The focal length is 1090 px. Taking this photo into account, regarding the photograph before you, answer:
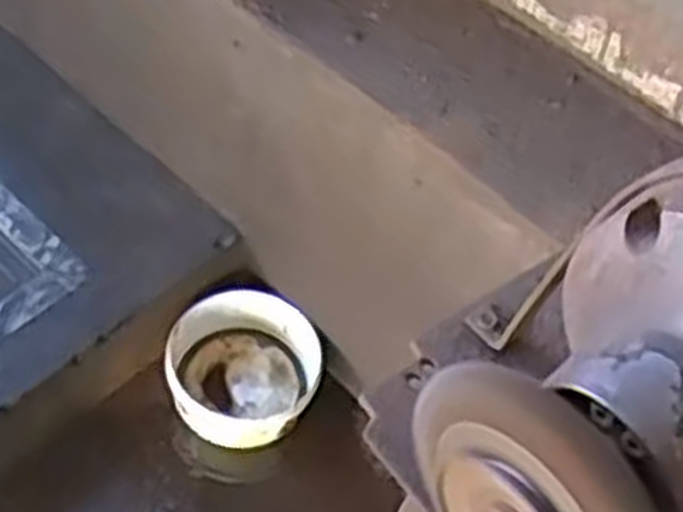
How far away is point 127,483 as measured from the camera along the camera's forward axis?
57.99 inches

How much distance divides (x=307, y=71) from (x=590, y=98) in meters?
0.301

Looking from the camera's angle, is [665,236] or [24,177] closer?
[665,236]

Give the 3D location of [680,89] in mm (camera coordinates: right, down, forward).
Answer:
(332, -163, 1088)

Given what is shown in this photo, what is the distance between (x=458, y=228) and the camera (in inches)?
45.16

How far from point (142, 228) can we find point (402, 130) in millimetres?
518

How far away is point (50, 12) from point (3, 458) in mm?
633

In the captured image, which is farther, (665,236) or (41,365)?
(41,365)

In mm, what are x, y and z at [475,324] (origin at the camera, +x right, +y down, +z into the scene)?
(78, 40, 644)

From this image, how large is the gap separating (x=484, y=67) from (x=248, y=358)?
58.9 centimetres

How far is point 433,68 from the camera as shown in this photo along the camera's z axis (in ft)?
3.824

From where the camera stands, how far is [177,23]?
131.0 centimetres

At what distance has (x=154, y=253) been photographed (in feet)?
4.874

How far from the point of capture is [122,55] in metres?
1.449

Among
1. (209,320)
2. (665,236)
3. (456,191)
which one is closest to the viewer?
(665,236)

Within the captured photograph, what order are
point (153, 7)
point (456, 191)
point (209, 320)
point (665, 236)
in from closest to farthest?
1. point (665, 236)
2. point (456, 191)
3. point (153, 7)
4. point (209, 320)

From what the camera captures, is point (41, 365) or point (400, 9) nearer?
point (400, 9)

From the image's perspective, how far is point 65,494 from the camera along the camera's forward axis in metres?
1.451

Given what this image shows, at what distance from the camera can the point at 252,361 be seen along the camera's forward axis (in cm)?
154.6

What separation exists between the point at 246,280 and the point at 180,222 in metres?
0.123

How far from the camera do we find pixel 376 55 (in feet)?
3.830

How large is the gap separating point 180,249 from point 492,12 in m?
0.544

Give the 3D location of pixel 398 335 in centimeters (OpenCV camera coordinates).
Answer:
(6.9, 9.8, 134.9)
